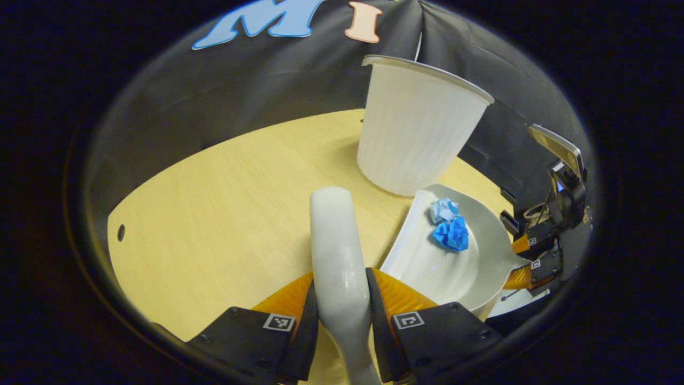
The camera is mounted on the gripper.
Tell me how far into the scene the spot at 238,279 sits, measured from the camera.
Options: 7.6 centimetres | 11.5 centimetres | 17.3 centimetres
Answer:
17.3 centimetres
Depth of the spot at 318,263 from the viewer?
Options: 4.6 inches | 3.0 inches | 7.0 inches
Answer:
4.6 inches
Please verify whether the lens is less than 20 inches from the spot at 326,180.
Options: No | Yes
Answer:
Yes
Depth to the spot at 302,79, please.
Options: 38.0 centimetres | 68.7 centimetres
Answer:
38.0 centimetres
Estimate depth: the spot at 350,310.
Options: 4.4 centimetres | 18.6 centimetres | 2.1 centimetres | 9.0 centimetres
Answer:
9.0 centimetres
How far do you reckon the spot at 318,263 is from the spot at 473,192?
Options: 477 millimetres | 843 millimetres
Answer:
477 millimetres
